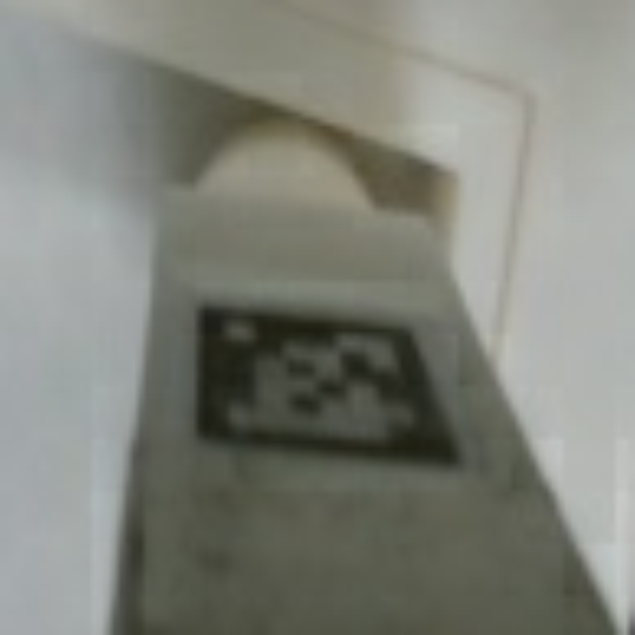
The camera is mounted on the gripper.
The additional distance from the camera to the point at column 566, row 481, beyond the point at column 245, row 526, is 2.3 in.
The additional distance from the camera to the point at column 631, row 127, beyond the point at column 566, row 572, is 2.1 in.
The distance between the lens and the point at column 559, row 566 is 2.7 in.
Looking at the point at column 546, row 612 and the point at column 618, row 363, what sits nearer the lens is the point at column 546, row 612.
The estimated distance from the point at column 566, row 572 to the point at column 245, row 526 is 0.8 in.
